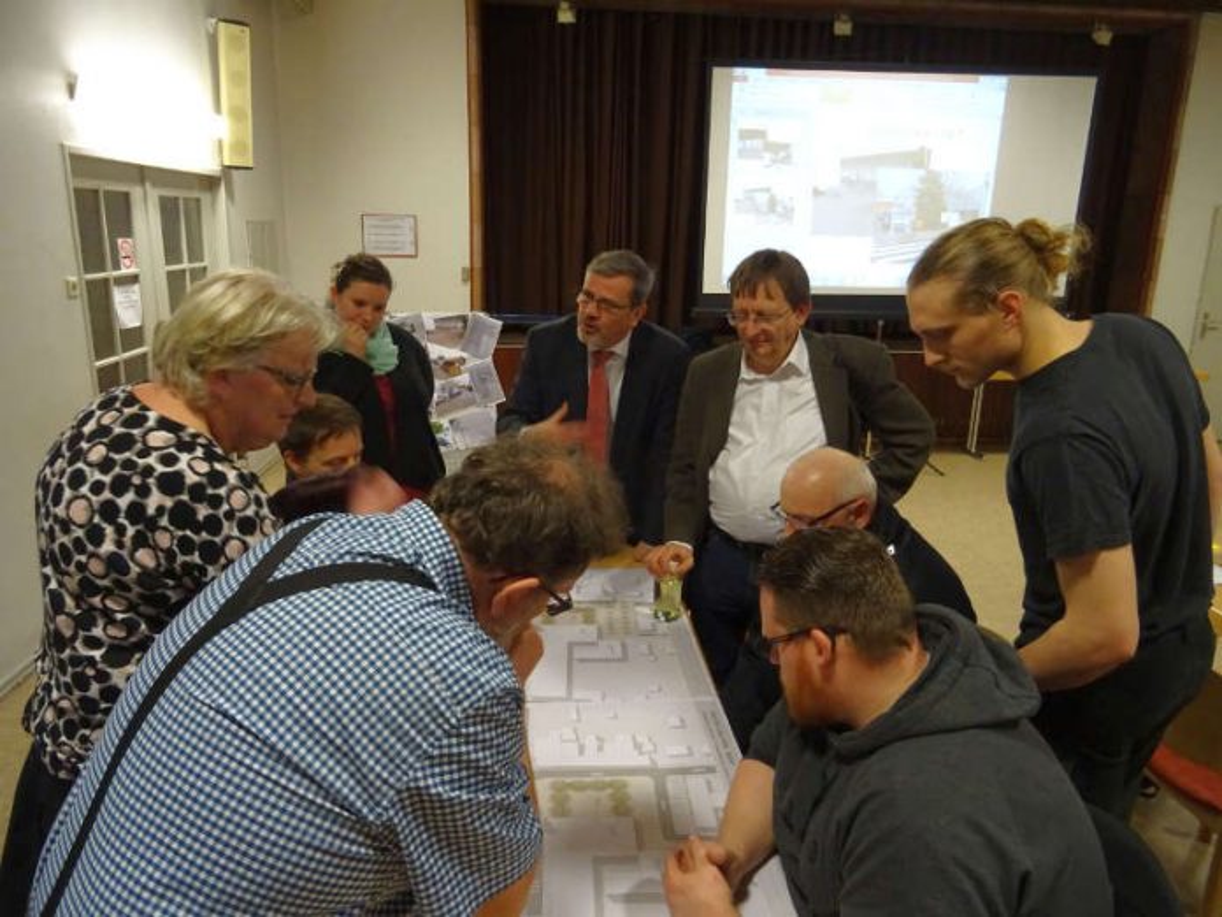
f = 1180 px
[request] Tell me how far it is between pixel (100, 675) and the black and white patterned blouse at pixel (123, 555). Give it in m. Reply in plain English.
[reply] The estimated distance from the black and white patterned blouse at pixel (123, 555) to pixel (100, 675) is 0.20 meters.
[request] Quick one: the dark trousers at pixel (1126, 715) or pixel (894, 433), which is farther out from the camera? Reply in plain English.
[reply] Between the dark trousers at pixel (1126, 715) and pixel (894, 433), the one that lies farther from the camera is pixel (894, 433).
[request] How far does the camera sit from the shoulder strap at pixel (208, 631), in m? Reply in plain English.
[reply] From the viewpoint of this photo, the shoulder strap at pixel (208, 631) is 1.41 meters away.
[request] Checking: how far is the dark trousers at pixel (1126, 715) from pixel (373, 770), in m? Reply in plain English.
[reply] distance from the dark trousers at pixel (1126, 715) to pixel (373, 770) is roughly 1.34 meters
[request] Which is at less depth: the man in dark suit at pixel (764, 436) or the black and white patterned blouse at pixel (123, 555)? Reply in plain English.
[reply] Checking the man in dark suit at pixel (764, 436) against the black and white patterned blouse at pixel (123, 555), the one with less depth is the black and white patterned blouse.
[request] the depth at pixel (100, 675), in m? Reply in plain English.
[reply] Pixel (100, 675) lies at roughly 1.81 meters from the camera.
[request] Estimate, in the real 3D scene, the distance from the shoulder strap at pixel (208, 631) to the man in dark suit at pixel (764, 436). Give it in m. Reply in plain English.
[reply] The actual distance between the shoulder strap at pixel (208, 631) and the man in dark suit at pixel (764, 436) is close to 1.64 meters.
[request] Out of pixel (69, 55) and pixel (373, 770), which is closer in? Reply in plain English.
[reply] Pixel (69, 55) and pixel (373, 770) differ in depth, and the closer of them is pixel (373, 770).
